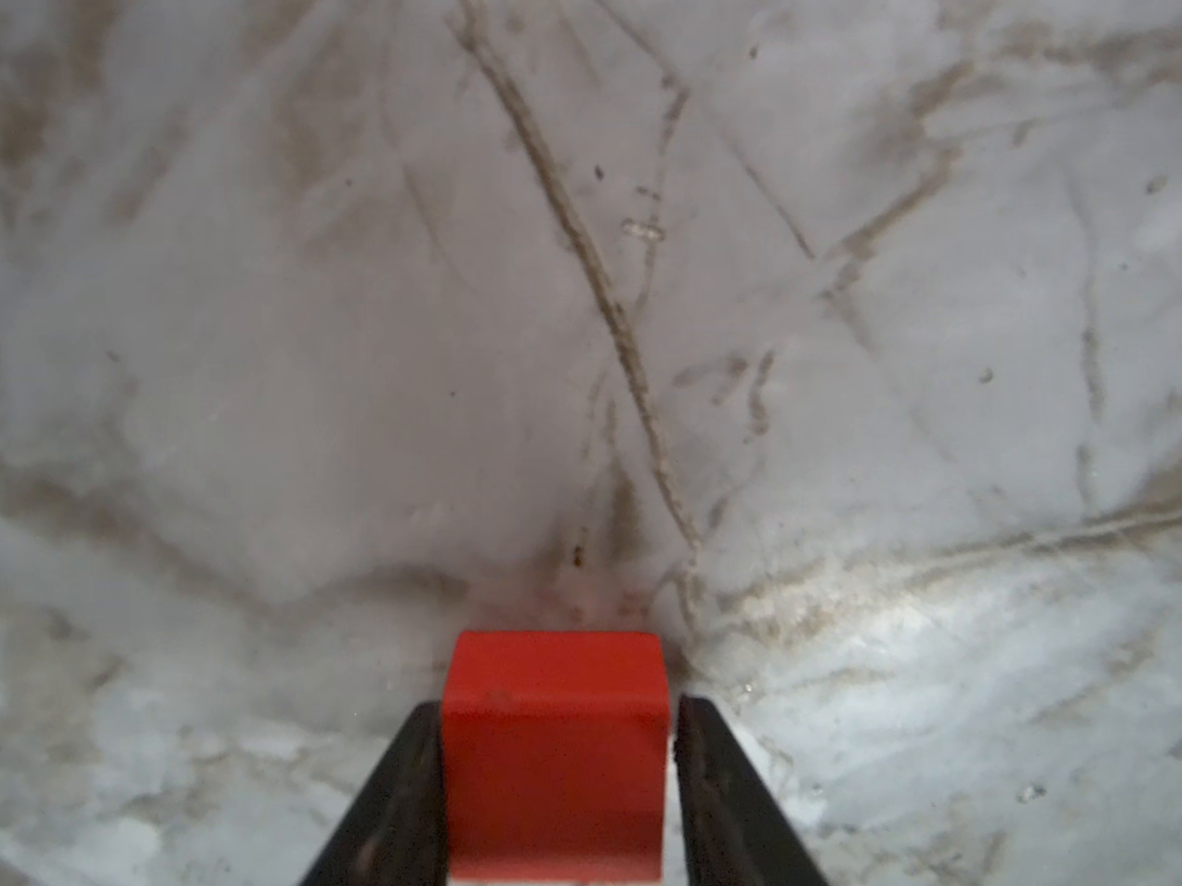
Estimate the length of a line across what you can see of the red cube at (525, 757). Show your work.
Actual size ≈ 3.0 cm
Endpoints: (443, 757), (666, 757)
Apparent size = 666 − 443 = 223 px
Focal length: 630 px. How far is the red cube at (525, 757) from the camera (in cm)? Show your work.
Depth = focal length × actual size / apparent size = 630 × 3.0 / 223 = 8.5 cm
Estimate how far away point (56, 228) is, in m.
0.082
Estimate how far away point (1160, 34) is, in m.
0.076
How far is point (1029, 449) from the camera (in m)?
0.089
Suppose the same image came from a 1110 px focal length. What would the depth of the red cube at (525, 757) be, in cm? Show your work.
Depth = focal length × actual size / apparent size = 1110 × 3.0 / 223 = 14.9 cm
